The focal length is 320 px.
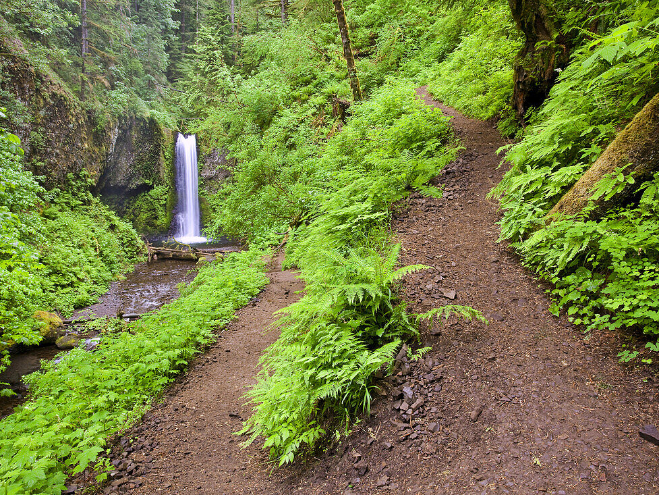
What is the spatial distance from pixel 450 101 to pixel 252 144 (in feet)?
28.8

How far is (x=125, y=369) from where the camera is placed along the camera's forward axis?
18.6 ft

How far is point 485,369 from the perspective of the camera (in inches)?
125

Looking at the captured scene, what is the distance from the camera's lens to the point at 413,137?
7.74 meters

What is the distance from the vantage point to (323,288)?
4.53 m

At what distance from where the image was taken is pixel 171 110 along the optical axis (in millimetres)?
23127

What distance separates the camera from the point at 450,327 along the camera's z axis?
12.1 ft

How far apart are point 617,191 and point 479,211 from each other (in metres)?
2.17

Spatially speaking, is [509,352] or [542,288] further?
[542,288]

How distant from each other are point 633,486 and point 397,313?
2180mm

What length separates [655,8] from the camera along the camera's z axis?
2741 mm

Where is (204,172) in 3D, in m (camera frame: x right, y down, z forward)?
(-8.07, -4.82, 20.90)

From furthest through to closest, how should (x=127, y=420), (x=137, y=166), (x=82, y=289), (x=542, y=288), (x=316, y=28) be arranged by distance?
(x=137, y=166)
(x=316, y=28)
(x=82, y=289)
(x=127, y=420)
(x=542, y=288)

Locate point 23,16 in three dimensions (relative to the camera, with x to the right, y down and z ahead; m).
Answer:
(-13.57, -10.25, 14.51)

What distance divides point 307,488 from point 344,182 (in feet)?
20.0

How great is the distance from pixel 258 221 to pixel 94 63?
613 inches

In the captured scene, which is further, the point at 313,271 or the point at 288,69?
the point at 288,69

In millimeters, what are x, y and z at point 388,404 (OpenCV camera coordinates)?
(582, 1534, 3141)

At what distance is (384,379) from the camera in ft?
10.9

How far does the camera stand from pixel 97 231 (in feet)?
50.4

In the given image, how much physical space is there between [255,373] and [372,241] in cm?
310

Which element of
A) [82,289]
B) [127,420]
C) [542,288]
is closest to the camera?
[542,288]

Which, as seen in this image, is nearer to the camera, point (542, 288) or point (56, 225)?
point (542, 288)
